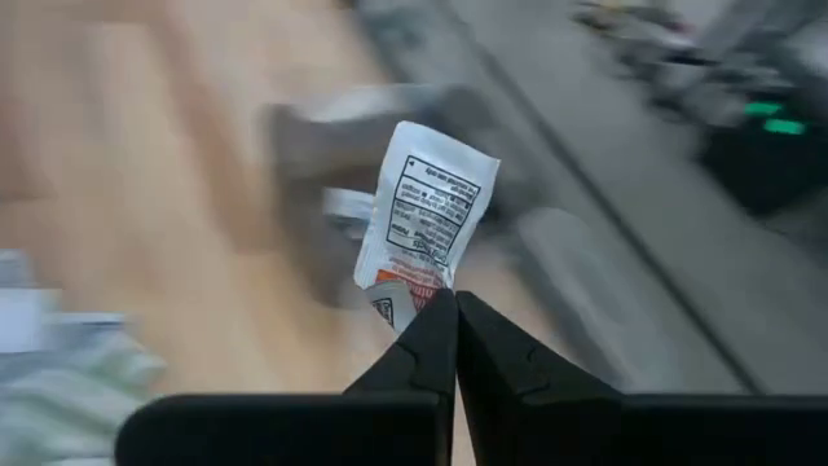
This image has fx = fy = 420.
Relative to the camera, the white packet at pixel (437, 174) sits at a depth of 114 millimeters.
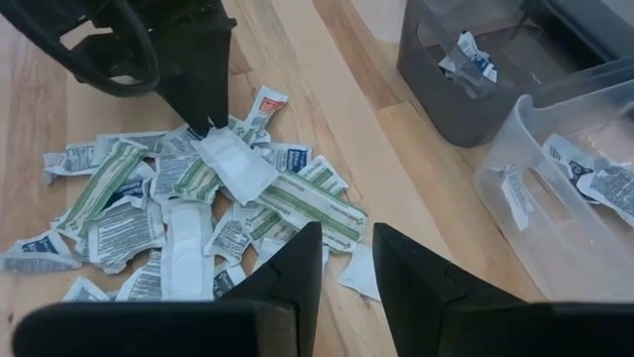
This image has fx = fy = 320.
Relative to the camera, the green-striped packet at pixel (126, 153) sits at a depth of 257 millimeters.
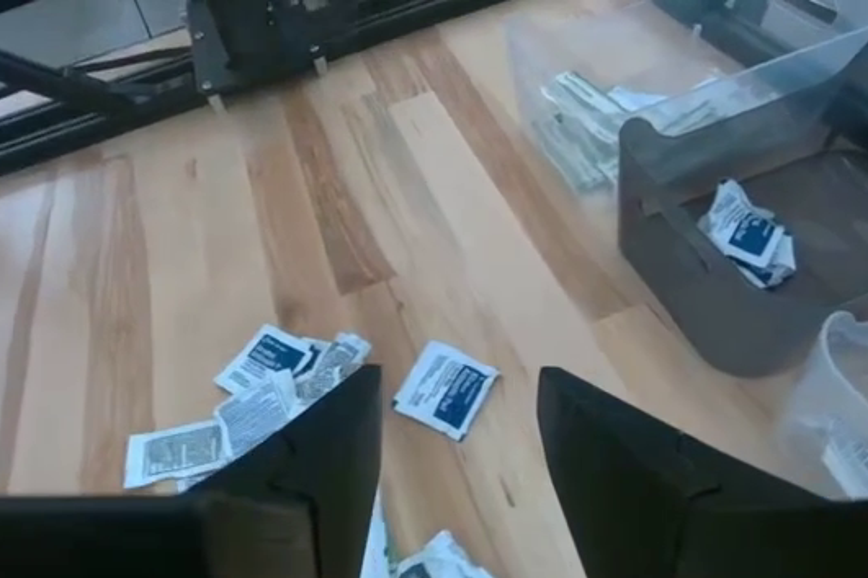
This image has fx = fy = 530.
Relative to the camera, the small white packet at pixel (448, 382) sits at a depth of 301 millimeters.
